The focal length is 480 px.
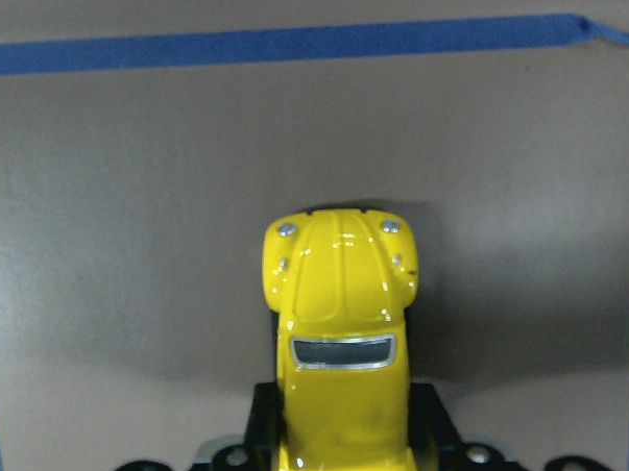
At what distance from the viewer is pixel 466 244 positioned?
168 millimetres

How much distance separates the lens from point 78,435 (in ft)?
0.596

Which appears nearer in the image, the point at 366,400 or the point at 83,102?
the point at 366,400

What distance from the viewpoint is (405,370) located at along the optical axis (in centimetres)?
13.9

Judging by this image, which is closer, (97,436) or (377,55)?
(377,55)

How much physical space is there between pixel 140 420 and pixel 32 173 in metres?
0.097

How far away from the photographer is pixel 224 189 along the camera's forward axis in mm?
167

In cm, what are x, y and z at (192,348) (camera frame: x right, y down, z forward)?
(-4.4, 4.1, 17.6)

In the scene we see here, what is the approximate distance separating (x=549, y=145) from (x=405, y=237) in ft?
0.203

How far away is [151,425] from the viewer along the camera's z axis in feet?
0.593

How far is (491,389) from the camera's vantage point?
0.176 m

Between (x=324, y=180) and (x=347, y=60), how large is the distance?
40mm

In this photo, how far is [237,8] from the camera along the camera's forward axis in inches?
6.21

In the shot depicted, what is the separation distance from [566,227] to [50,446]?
0.674 feet

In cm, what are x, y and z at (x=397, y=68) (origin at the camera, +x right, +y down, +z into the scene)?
(2.8, -5.5, 15.9)

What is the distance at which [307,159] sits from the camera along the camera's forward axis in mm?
165

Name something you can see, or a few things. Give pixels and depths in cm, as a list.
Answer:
- yellow beetle car (340, 327): 13.7 cm
